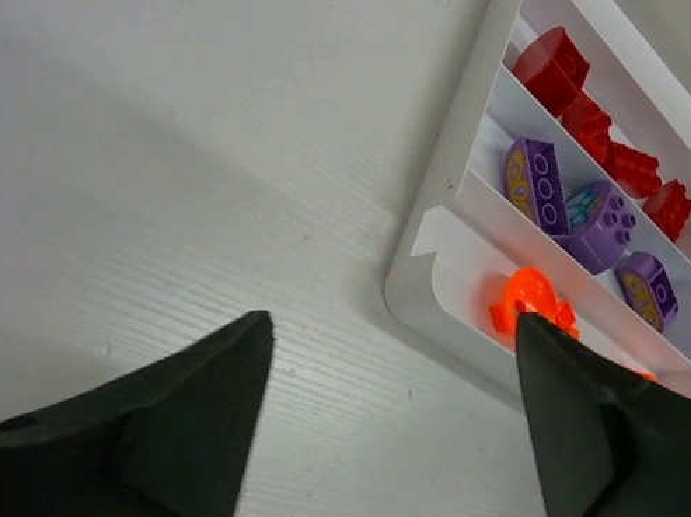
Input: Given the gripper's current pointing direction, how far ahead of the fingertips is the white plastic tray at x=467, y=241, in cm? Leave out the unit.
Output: 12.7
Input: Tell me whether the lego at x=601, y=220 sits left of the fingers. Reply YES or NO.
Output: NO
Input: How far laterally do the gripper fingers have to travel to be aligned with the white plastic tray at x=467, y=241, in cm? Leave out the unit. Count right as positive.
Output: 3.2
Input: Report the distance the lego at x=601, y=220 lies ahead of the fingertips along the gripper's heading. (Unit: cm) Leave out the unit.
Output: 15.4
